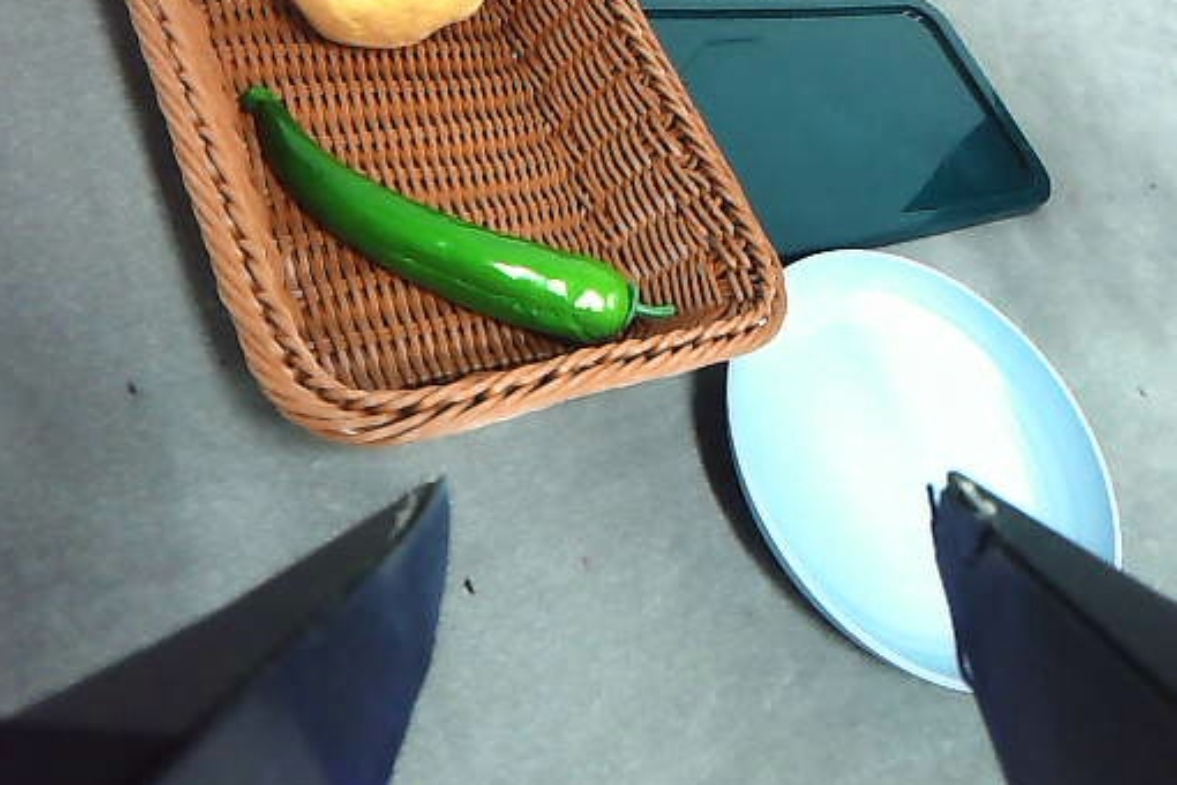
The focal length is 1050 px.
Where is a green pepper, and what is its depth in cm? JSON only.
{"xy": [568, 296], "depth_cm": 36.9}
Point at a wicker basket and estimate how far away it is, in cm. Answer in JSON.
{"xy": [543, 118], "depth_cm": 45.9}
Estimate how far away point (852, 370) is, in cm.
47.7
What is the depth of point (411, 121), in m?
0.43
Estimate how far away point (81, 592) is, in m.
0.30
